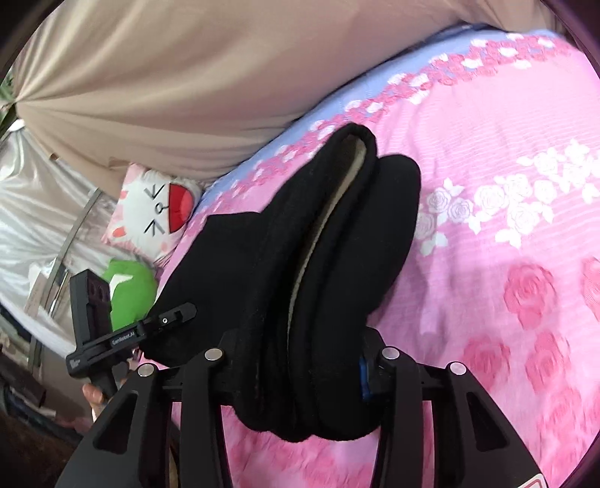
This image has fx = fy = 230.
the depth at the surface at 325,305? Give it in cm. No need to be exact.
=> 10 centimetres
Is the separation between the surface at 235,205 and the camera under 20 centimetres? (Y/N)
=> N
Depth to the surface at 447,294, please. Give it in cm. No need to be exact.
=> 13 centimetres
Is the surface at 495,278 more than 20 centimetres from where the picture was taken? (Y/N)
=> N
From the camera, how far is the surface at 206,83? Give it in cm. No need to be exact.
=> 36 centimetres
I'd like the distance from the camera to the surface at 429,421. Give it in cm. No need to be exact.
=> 9 centimetres
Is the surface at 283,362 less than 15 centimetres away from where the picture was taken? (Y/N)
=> Y
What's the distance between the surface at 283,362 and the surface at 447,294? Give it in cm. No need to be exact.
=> 11 centimetres
